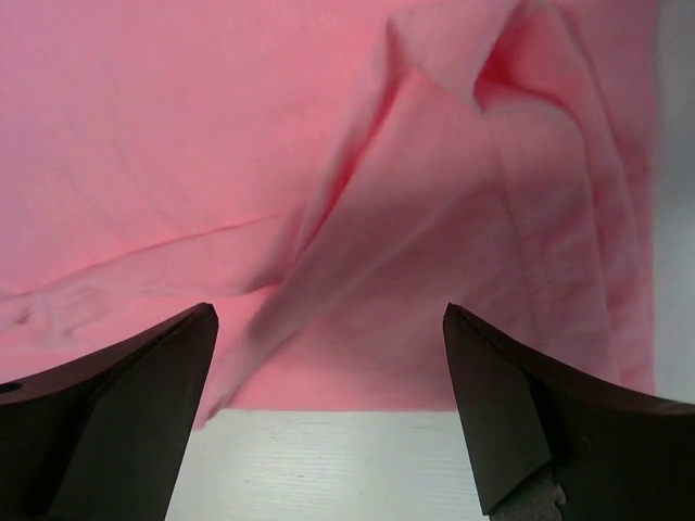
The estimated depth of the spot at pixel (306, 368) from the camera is twenty-one centimetres.
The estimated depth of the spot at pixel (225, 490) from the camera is twenty-eight centimetres.
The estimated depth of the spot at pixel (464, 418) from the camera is thirteen centimetres.
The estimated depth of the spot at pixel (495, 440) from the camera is ten centimetres.
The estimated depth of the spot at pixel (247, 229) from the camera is eighteen centimetres.
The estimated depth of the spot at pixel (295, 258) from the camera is seventeen centimetres.
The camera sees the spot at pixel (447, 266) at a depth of sixteen centimetres.
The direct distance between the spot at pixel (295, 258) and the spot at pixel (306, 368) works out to six centimetres.
